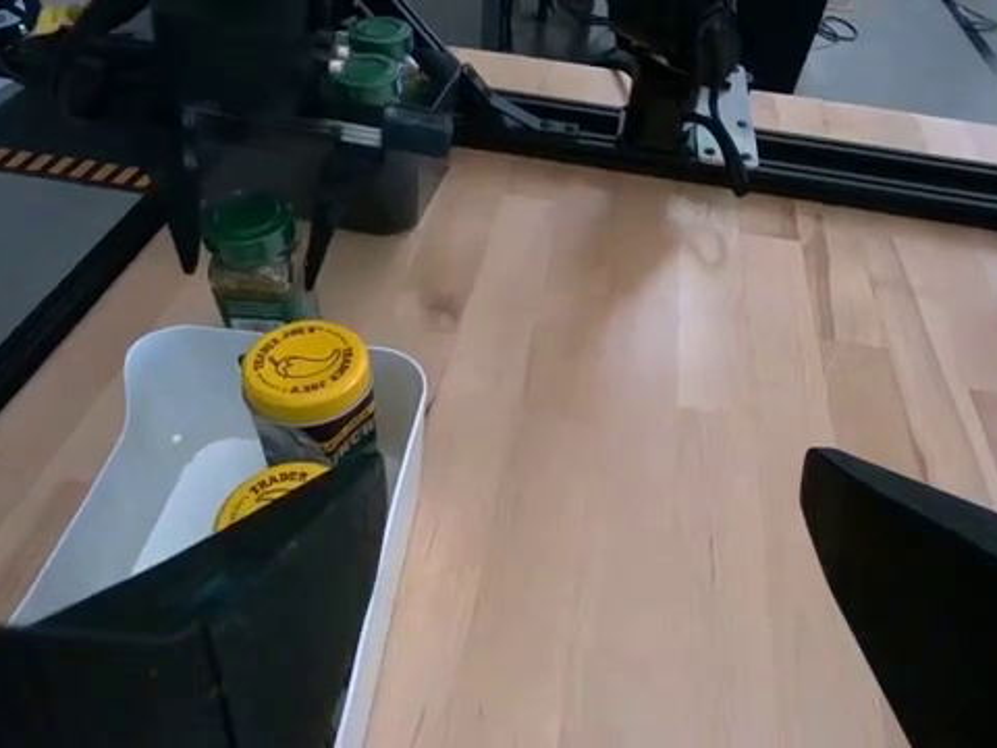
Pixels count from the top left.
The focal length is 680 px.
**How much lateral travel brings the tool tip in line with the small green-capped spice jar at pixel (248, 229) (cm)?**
left: 14.2

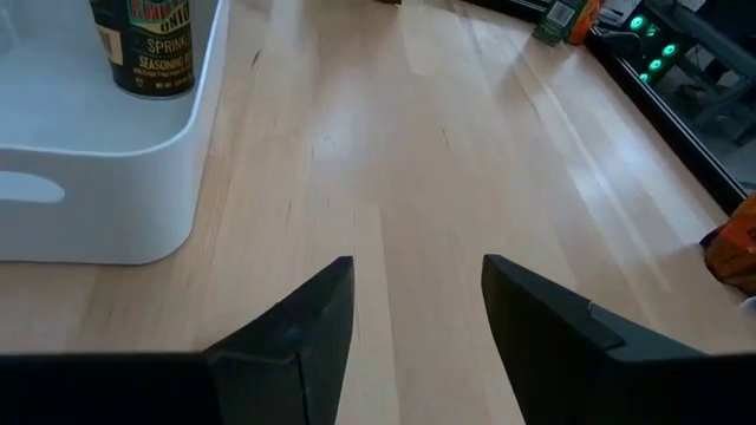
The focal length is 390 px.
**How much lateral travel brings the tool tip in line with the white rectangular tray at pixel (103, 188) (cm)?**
left: 10.9

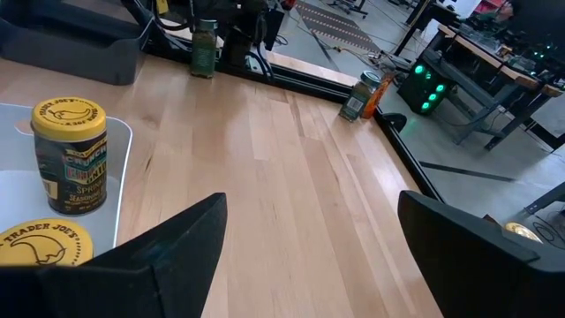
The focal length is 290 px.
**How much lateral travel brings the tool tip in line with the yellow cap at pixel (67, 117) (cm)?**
left: 18.1

